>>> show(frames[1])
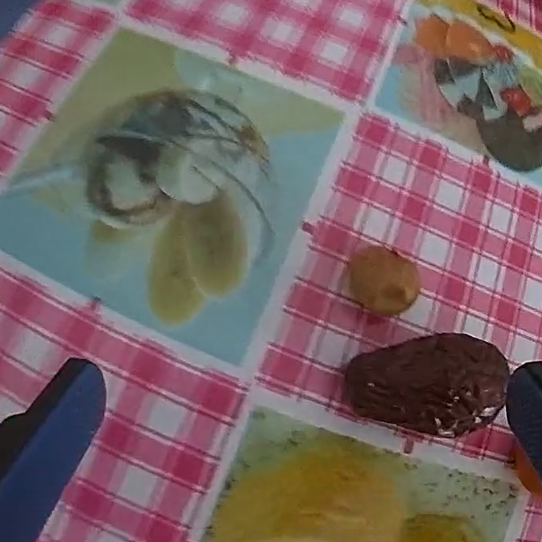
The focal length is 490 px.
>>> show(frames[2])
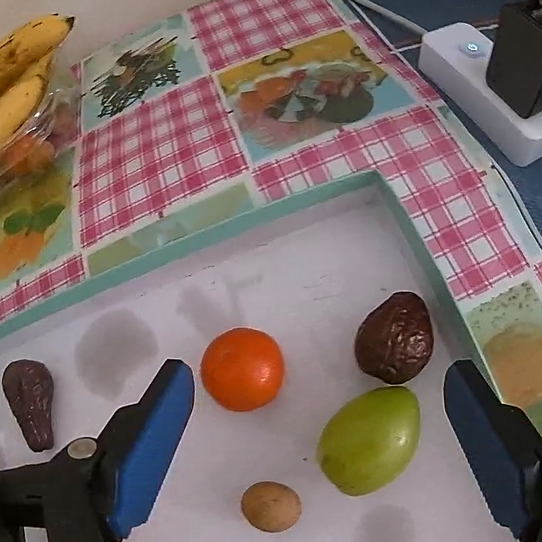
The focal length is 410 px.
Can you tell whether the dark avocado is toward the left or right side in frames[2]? right
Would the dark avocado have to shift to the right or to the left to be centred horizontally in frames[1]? left
